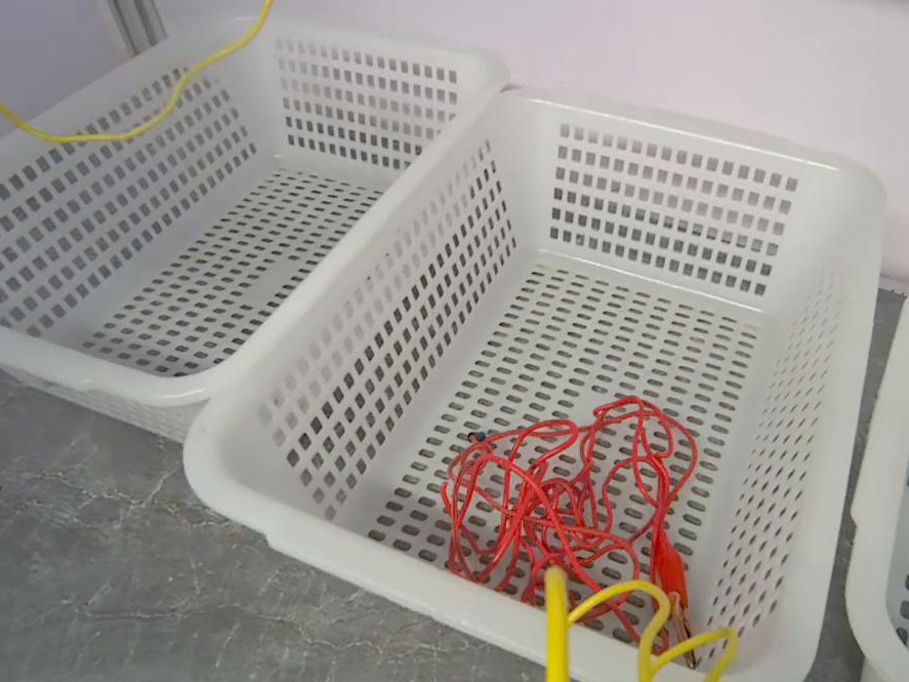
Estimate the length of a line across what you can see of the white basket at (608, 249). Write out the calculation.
True size ≈ 25.8 cm
Edges: (320, 295), (847, 460)
Apparent size = sqrt((847 - 320)^2 + (460 - 295)^2) = 552 px
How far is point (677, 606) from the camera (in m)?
0.34
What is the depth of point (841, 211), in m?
0.42
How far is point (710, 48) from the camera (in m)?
0.50
